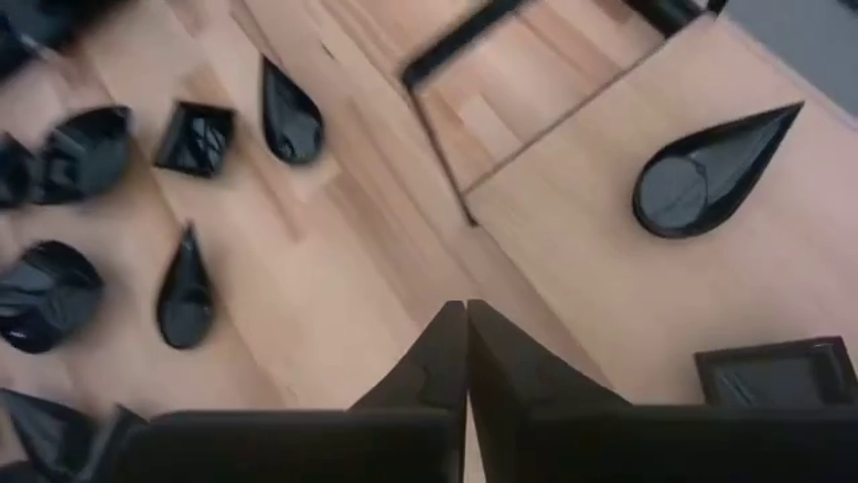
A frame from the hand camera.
Tell me the distance from the viewpoint to the teardrop. Answer: about 235 millimeters
Grasp planning: width of the teardrop? Answer: about 45 millimeters
